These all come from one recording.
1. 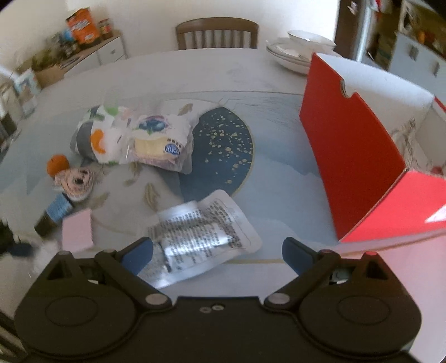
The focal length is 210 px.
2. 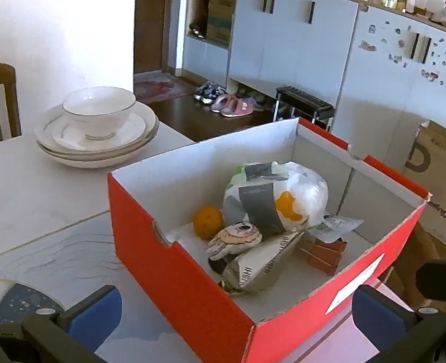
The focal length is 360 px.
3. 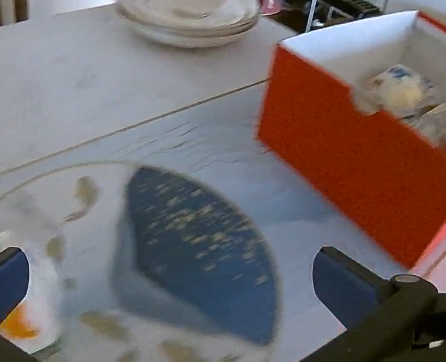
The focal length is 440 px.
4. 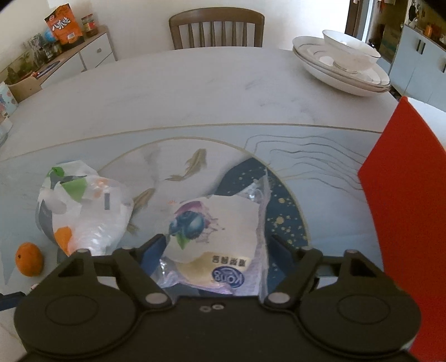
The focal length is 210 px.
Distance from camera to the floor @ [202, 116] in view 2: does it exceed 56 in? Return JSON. {"answer": true}
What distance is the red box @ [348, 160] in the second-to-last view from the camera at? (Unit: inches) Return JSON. {"answer_in": 14.1}
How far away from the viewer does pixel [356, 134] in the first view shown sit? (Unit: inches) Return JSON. {"answer_in": 5.4}
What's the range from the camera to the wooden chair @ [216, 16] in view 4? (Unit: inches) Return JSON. {"answer_in": 27.1}
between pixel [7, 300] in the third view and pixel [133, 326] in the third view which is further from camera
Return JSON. {"answer": "pixel [133, 326] in the third view"}
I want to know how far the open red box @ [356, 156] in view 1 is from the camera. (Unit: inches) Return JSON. {"answer_in": 5.5}
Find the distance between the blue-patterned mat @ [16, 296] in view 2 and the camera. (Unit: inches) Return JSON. {"answer_in": 11.9}
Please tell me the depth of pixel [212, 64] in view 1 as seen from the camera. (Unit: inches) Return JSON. {"answer_in": 16.1}
